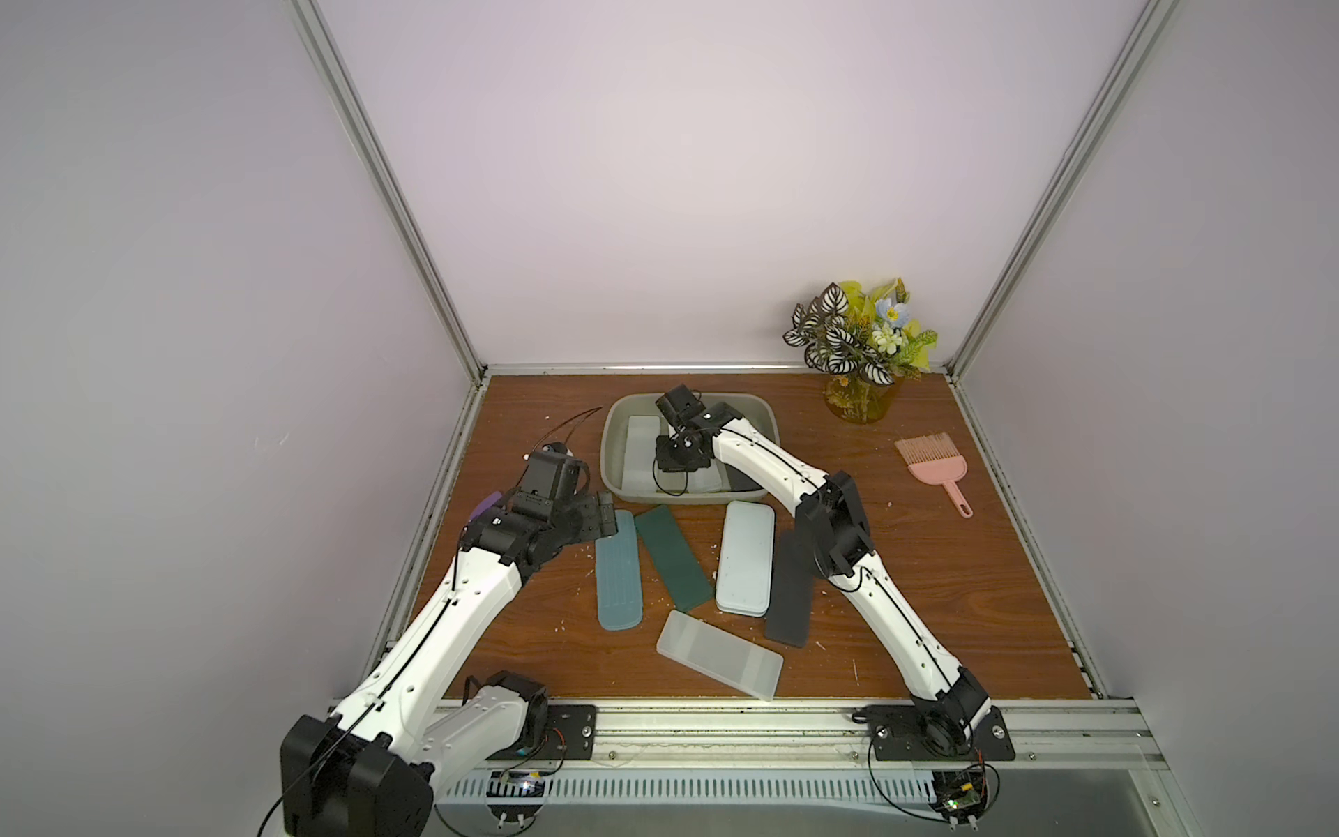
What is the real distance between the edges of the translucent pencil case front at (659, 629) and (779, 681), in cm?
20.3
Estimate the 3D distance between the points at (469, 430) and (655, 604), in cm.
60.1
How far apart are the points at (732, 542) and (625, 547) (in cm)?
19.6
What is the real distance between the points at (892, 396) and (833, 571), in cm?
53.9
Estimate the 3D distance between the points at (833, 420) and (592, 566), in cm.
60.9
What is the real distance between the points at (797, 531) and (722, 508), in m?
0.323
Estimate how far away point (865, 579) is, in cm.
67.7
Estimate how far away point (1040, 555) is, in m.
0.982
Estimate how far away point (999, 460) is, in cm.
111.8
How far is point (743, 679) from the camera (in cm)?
78.1
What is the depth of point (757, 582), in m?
0.872
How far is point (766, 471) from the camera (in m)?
0.710
